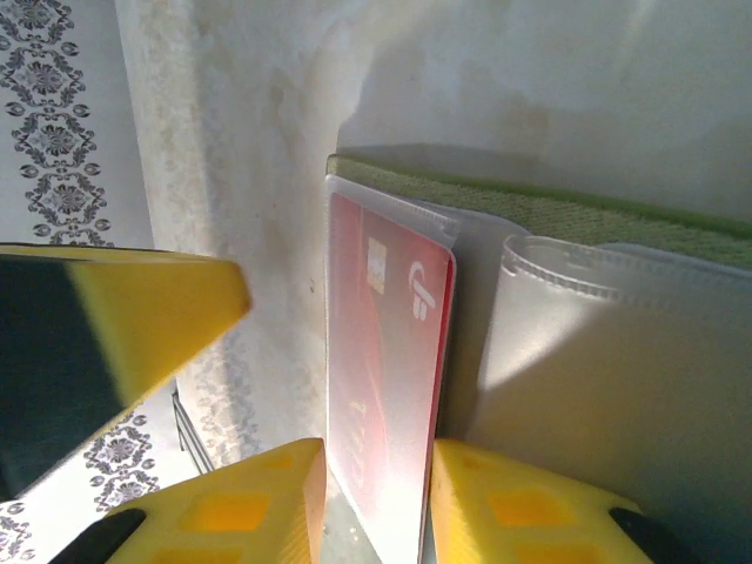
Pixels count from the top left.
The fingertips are 23 millimetres off the work surface.
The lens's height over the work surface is 66 millimetres.
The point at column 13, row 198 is 114 millimetres above the work surface.
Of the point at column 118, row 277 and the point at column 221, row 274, the point at column 118, row 277 is higher.
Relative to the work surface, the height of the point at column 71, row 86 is 45 millimetres.
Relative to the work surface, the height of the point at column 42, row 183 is 87 millimetres.
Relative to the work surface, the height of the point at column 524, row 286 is 0 millimetres.
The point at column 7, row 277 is 81 millimetres above the work surface.
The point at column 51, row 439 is 79 millimetres above the work surface.
